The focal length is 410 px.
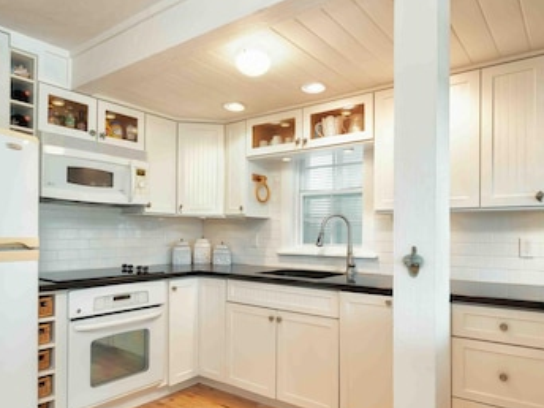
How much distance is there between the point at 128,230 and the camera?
127 inches

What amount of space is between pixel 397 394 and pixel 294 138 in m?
2.07

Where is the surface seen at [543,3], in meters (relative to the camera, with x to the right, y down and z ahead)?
(1.12, -0.82, 1.76)

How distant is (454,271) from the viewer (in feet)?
8.13

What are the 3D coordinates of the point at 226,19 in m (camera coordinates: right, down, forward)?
(-0.19, -0.79, 1.82)

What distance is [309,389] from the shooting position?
242 cm

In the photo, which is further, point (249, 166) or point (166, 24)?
point (249, 166)

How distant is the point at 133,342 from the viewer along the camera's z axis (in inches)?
102

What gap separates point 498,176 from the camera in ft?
7.21

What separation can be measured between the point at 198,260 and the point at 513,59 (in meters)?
2.67

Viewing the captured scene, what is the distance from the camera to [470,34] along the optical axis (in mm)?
2005

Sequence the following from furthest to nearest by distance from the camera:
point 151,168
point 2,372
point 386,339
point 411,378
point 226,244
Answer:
point 226,244, point 151,168, point 386,339, point 2,372, point 411,378

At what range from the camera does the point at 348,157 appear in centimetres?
312

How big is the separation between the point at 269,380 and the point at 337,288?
814 mm

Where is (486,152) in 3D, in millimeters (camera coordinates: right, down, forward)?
(1158, -269, 2242)

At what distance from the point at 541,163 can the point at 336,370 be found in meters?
1.55

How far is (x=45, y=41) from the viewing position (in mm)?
2501

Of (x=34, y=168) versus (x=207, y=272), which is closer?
(x=34, y=168)

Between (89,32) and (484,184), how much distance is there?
7.72 feet

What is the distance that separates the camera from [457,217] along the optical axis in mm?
2508

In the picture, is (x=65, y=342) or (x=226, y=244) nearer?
(x=65, y=342)

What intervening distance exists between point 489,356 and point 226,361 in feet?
5.54

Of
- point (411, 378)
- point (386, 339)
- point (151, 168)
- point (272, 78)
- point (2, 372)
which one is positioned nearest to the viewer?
point (411, 378)
